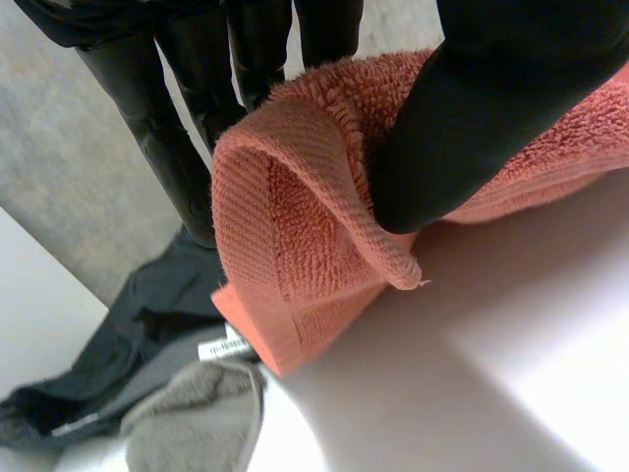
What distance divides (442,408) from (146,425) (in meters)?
0.222

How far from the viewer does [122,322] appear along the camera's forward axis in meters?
0.470

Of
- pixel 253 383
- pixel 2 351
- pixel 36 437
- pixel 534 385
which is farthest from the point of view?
pixel 2 351

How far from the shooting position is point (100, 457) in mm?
333

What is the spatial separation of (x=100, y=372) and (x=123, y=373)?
1.84 inches

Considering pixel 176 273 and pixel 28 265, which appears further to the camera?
pixel 28 265

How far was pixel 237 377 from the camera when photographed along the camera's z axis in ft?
0.955

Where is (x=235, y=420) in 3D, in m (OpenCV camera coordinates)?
(-0.057, 0.128, 0.272)

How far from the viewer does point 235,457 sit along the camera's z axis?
249 mm

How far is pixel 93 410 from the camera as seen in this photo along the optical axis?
38.5 cm

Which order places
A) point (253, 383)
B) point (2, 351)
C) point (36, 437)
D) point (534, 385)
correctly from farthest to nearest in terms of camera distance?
point (2, 351) > point (36, 437) > point (253, 383) > point (534, 385)

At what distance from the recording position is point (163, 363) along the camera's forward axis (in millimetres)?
321

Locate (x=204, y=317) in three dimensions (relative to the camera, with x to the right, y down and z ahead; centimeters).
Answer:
(-9.7, 6.8, 33.8)

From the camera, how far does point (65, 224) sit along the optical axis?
64.5 cm

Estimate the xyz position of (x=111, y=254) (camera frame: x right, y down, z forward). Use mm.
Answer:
(-360, 26, 678)

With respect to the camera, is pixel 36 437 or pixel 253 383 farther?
pixel 36 437

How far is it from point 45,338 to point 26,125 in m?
0.330

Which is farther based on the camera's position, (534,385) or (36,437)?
(36,437)

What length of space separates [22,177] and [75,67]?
0.194 m

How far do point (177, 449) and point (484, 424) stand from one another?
0.670 feet

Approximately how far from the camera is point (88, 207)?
2.117 ft

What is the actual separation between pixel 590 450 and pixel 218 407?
0.230 meters

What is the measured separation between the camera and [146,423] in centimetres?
29.2
